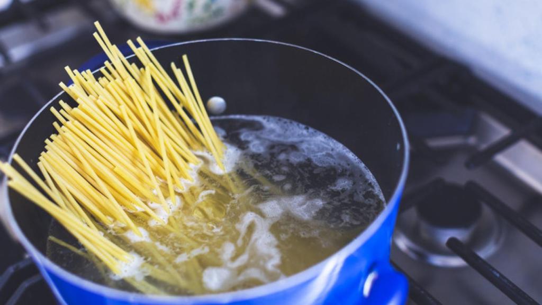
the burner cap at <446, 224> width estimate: 4 inches
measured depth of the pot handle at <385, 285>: 21 inches
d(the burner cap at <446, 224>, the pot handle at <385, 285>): 7 inches
